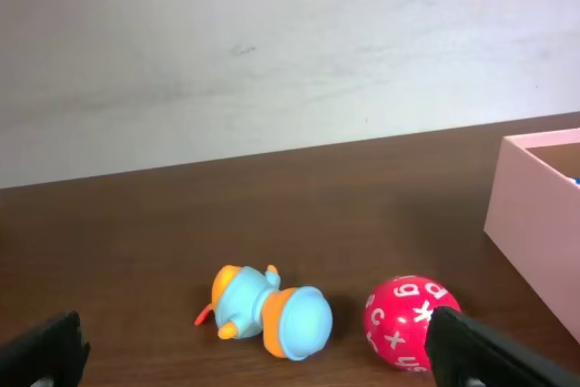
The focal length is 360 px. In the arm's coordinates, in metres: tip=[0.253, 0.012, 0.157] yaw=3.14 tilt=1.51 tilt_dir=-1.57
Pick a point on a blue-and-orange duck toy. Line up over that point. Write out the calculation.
Blue-and-orange duck toy: pixel (254, 308)
Spot straight below the gripper: below the image
Gap right in the image ~ -0.023 m
Gap up in the image ~ 0.136 m
Image right, in the arm's axes = (cos(yaw), sin(yaw)) = (cos(3.14), sin(3.14)) = (-1.000, 0.002)
Image up, in the arm's axes = (-sin(yaw), cos(yaw)) = (-0.002, -1.000)
Move = gap right * image right + gap up * image up = -0.023 * (-1.000, 0.002) + 0.136 * (-0.002, -1.000) = (0.023, -0.136) m
Target = tip + move = (0.253, 0.012) + (0.023, -0.136) = (0.276, -0.124) m
Length of the move = sqrt(0.023**2 + (-0.136)**2) = 0.138 m
Already lined up (within 0.02 m)? 0.138 >= 0.02, so no
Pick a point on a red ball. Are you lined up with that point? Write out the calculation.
Red ball: pixel (403, 303)
Spot straight below the gripper: below the image
Gap right in the image ~ 0.080 m
Gap up in the image ~ 0.106 m
Image right, in the arm's axes = (cos(yaw), sin(yaw)) = (cos(3.14), sin(3.14)) = (-1.000, 0.002)
Image up, in the arm's axes = (-sin(yaw), cos(yaw)) = (-0.002, -1.000)
Move = gap right * image right + gap up * image up = 0.080 * (-1.000, 0.002) + 0.106 * (-0.002, -1.000) = (-0.080, -0.106) m
Target = tip + move = (0.253, 0.012) + (-0.080, -0.106) = (0.173, -0.094) m
Length of the move = sqrt((-0.080)**2 + (-0.106)**2) = 0.133 m
Lined up (within 0.02 m)? 0.133 >= 0.02, so no
